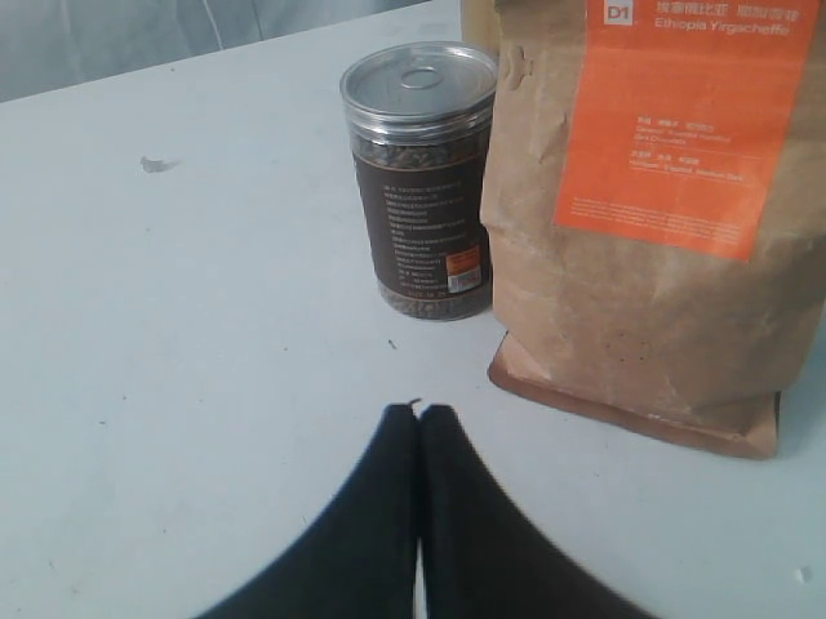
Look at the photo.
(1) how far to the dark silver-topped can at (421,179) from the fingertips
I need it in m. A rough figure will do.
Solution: roughly 0.17m
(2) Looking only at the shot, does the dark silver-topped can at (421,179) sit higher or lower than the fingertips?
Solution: higher
